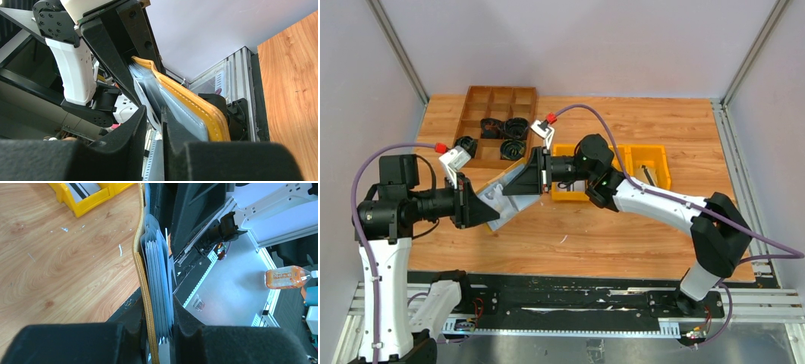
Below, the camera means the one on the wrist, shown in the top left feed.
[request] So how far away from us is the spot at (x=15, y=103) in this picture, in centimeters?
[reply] Maybe 382.8 centimeters.
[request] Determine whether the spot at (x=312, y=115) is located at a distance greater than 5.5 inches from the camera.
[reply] yes
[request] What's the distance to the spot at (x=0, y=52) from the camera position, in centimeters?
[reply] It's 338.7 centimeters away.
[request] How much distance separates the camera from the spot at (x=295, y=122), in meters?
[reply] Close to 0.366 meters.
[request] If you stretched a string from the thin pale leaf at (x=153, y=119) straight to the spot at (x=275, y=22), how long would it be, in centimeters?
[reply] Estimated: 55.1 centimeters.
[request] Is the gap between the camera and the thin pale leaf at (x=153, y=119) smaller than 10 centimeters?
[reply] no
